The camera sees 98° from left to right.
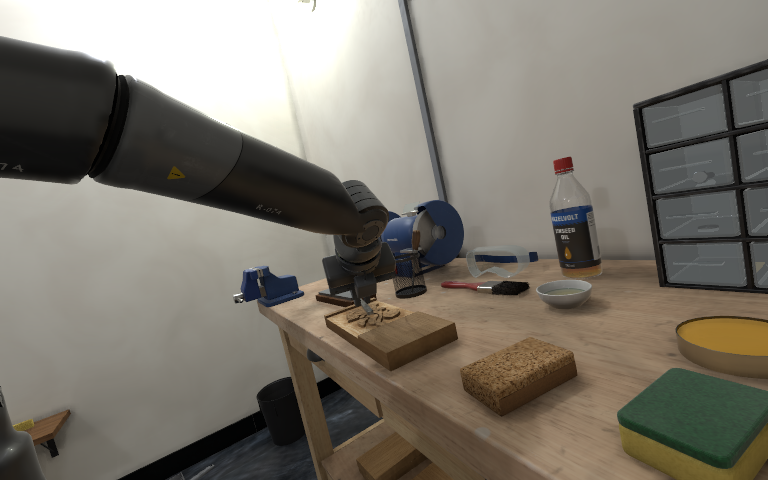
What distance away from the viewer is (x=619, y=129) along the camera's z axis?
2.299 feet

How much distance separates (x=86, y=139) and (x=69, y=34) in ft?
7.018

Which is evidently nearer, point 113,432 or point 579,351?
point 579,351

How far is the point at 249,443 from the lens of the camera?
1857 millimetres

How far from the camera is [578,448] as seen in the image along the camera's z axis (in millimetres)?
271

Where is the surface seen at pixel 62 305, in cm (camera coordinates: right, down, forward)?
(-149.3, 30.4, 154.5)

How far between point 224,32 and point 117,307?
64.09 inches

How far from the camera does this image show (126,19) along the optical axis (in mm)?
1712

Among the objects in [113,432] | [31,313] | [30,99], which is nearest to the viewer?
[30,99]

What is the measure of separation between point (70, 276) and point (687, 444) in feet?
7.040

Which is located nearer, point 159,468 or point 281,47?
point 159,468

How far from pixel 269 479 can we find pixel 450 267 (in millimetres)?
1361

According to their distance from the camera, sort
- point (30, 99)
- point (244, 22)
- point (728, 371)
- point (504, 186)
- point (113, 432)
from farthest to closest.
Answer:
point (244, 22)
point (113, 432)
point (504, 186)
point (728, 371)
point (30, 99)

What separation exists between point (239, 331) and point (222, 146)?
6.273 feet

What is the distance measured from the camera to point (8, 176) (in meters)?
0.201

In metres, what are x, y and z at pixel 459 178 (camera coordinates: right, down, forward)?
(0.251, -0.205, 1.108)

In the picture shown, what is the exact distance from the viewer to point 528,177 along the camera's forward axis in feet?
2.951

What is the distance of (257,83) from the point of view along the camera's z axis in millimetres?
2039

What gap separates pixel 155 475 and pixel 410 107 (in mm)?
2155

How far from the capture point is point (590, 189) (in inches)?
30.55

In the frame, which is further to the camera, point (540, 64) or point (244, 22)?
point (244, 22)

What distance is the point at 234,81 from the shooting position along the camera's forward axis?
1.971 m

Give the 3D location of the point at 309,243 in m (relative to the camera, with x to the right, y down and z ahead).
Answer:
(-0.486, 0.023, 2.169)
